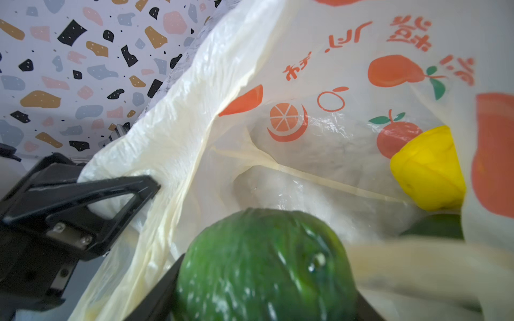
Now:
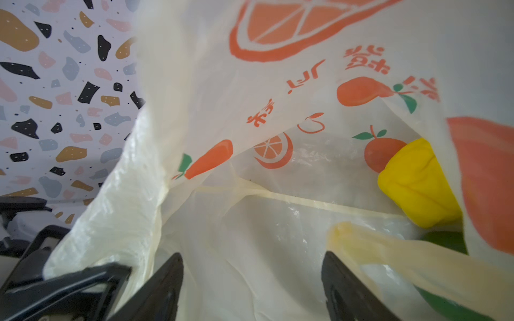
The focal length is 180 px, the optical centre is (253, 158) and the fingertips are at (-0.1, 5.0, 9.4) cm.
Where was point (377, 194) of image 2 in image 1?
[382, 179]
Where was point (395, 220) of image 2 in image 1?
[395, 204]
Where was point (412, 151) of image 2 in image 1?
[434, 134]
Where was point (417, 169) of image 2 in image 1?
[439, 150]
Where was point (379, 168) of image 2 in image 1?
[390, 153]
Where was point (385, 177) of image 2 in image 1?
[401, 158]
